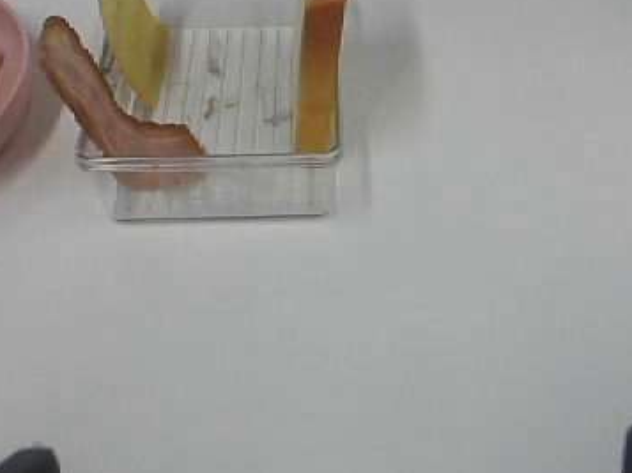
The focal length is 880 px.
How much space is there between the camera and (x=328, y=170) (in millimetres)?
449

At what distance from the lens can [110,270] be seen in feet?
1.493

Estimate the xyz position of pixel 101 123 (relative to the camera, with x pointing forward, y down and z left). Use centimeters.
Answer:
(45.6, -5.8, 10.9)

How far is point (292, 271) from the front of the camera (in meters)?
0.450

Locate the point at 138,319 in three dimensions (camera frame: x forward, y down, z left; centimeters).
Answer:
(43.3, 4.1, 8.7)

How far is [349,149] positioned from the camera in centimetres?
50.9

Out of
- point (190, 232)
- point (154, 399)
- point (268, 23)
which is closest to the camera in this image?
point (154, 399)

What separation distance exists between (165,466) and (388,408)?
10.1cm

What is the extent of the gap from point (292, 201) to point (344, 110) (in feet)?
0.305

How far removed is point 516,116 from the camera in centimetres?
52.3

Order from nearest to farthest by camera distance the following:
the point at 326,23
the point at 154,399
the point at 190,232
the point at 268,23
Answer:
the point at 154,399 → the point at 326,23 → the point at 190,232 → the point at 268,23

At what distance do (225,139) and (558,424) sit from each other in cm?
24.9

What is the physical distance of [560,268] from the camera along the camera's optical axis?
44.5cm

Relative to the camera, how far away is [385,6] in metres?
0.600

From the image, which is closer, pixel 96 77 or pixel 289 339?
pixel 289 339

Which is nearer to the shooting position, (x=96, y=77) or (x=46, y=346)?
(x=46, y=346)

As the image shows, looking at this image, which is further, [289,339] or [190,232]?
[190,232]

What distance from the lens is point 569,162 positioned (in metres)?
0.496

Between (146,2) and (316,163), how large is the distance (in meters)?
0.187

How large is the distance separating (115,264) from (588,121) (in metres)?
0.281

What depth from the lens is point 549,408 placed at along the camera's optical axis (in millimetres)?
391

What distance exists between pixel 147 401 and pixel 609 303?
0.225 m

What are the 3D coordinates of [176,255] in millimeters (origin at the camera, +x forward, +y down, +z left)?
(460, 10, 73)
